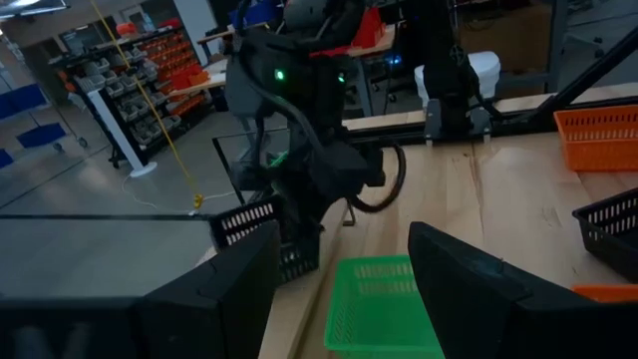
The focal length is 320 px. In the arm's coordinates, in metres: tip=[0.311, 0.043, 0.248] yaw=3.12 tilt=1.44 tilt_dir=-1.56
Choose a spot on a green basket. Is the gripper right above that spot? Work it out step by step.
Green basket: pixel (380, 325)
Going straight down, the gripper lands: below the picture
Offset right in the picture ~ -0.006 m
Offset up in the picture ~ 0.158 m
Picture right, in the arm's axes = (cos(yaw), sin(yaw)) = (cos(3.12), sin(3.12)) = (-1.000, 0.022)
Picture up, in the arm's axes = (-sin(yaw), cos(yaw)) = (-0.022, -1.000)
Move = offset right * picture right + offset up * picture up = -0.006 * (-1.000, 0.022) + 0.158 * (-0.022, -1.000) = (0.003, -0.158) m
Target = tip + move = (0.311, 0.043) + (0.003, -0.158) = (0.314, -0.115) m
Distance to move = sqrt(0.003**2 + (-0.158)**2) = 0.158 m
Lined up (within 0.02 m)? 0.158 >= 0.02, so no
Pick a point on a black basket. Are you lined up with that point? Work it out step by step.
Black basket: pixel (608, 218)
Going straight down, the gripper lands: below the picture
Offset right in the picture ~ 0.272 m
Offset up in the picture ~ 0.218 m
Picture right, in the arm's axes = (cos(yaw), sin(yaw)) = (cos(3.12), sin(3.12)) = (-1.000, 0.022)
Picture up, in the arm's axes = (-sin(yaw), cos(yaw)) = (-0.022, -1.000)
Move = offset right * picture right + offset up * picture up = 0.272 * (-1.000, 0.022) + 0.218 * (-0.022, -1.000) = (-0.277, -0.212) m
Target = tip + move = (0.311, 0.043) + (-0.277, -0.212) = (0.034, -0.169) m
Distance to move = sqrt((-0.277)**2 + (-0.212)**2) = 0.349 m
Lined up (within 0.02 m)? 0.349 >= 0.02, so no
